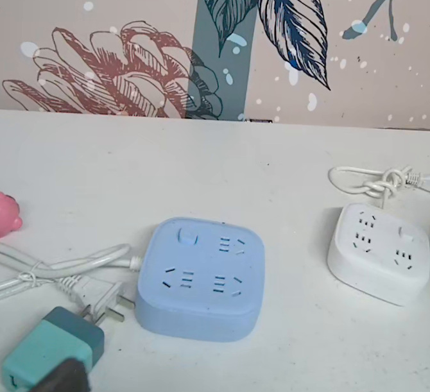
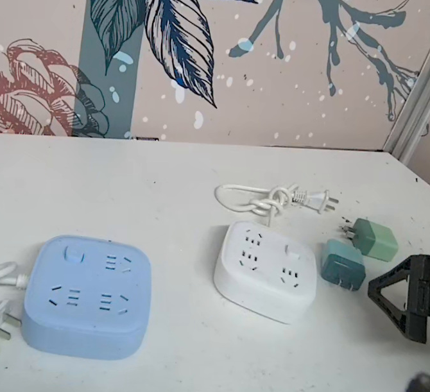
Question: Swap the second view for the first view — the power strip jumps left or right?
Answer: right

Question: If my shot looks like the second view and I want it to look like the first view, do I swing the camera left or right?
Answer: left

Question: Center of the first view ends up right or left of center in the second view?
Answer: left

